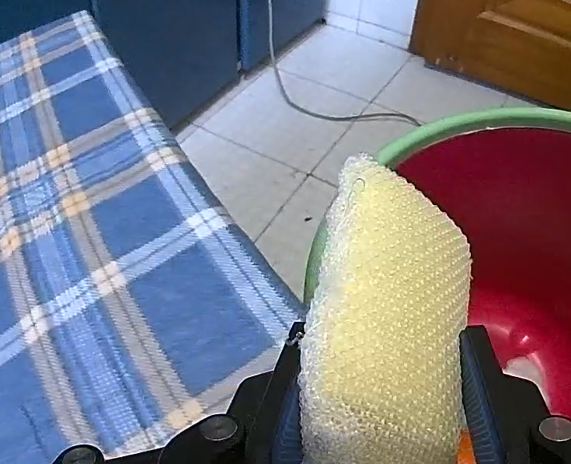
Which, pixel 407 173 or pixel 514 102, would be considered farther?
pixel 514 102

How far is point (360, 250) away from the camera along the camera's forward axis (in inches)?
4.33

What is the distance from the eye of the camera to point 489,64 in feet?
3.672

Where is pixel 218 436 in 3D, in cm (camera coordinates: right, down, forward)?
(-1.3, 3.6, 8.0)

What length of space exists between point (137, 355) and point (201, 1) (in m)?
0.904

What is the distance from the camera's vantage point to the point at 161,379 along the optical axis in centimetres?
16.0

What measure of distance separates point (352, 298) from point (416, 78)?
4.042 feet

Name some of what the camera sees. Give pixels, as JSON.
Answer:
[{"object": "yellow mesh-covered sponge", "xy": [385, 335]}]

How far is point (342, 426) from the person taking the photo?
0.286ft

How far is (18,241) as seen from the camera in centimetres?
19.8

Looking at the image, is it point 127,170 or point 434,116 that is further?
point 434,116

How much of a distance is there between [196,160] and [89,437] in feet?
2.989

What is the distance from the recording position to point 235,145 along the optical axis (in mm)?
1052

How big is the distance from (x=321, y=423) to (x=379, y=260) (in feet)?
0.134

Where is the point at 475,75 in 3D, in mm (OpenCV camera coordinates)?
(498, -425, 1164)

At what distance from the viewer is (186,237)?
0.648 ft

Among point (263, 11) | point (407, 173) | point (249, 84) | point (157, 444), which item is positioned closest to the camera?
point (157, 444)

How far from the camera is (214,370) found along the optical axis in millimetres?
161
